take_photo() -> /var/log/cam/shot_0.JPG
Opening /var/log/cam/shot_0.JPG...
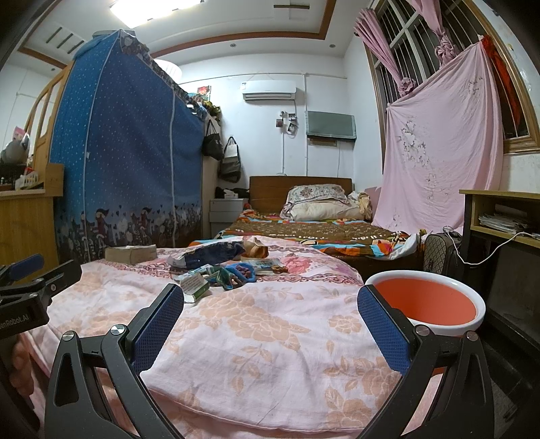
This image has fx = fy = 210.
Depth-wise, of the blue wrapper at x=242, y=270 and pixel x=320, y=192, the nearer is the blue wrapper at x=242, y=270.
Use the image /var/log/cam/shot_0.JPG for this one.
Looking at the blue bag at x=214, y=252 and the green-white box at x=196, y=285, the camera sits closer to the green-white box.
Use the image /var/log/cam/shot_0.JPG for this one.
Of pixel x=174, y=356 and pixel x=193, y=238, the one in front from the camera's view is pixel x=174, y=356.
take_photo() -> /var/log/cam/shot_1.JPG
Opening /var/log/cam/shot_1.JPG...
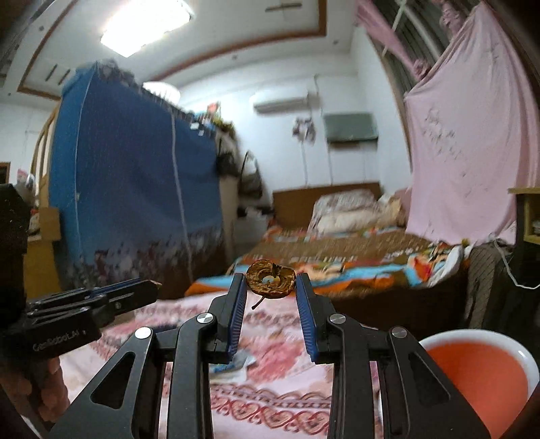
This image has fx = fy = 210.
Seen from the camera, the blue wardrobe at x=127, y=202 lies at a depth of 0.88m.
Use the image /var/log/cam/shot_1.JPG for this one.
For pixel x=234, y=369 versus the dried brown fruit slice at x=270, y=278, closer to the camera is the dried brown fruit slice at x=270, y=278.
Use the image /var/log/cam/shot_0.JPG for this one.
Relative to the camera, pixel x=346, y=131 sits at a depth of 2.58m.
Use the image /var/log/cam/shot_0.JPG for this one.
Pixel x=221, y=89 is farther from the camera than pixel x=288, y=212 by 0.39m.
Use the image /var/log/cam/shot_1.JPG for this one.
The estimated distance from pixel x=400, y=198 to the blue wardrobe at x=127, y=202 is 2.33m.
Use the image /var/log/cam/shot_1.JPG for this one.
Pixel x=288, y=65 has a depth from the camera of 2.49m.
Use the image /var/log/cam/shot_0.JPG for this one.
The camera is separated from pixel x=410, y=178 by 1.36m.
